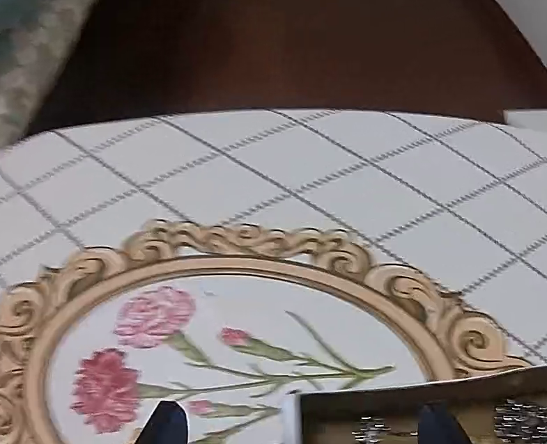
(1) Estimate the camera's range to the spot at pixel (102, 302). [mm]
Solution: 248 millimetres.
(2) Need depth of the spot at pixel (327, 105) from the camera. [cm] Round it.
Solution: 99 centimetres.
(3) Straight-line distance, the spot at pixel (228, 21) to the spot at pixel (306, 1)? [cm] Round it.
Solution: 27 centimetres.
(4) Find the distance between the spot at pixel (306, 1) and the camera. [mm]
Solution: 1266 millimetres.
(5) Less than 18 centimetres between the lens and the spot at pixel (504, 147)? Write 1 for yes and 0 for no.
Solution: 0
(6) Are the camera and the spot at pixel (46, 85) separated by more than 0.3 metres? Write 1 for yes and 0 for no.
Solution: 1
